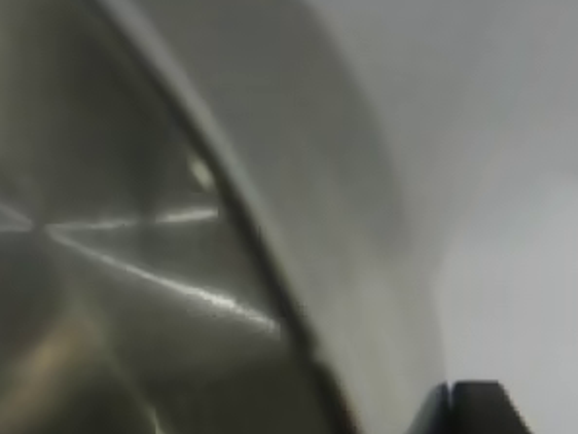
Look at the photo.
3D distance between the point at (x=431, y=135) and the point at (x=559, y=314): 4.6 cm
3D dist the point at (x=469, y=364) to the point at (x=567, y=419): 2.4 cm
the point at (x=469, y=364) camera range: 21.6 cm
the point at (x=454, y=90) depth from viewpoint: 20.3 cm
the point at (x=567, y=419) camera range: 20.9 cm
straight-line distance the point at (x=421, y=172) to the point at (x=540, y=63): 3.5 cm
